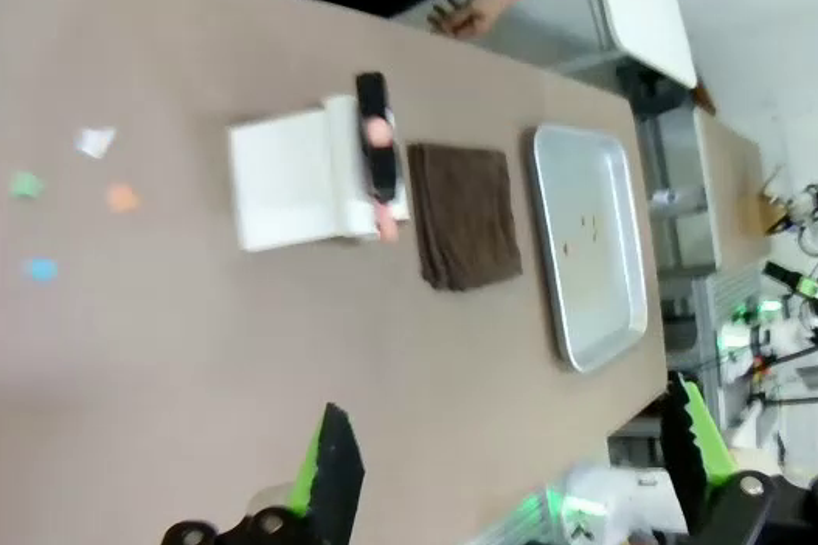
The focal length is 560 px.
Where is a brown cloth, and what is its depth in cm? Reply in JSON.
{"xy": [460, 187], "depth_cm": 63.6}
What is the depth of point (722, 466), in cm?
10.0
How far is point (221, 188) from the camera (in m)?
0.412
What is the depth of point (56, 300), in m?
0.301
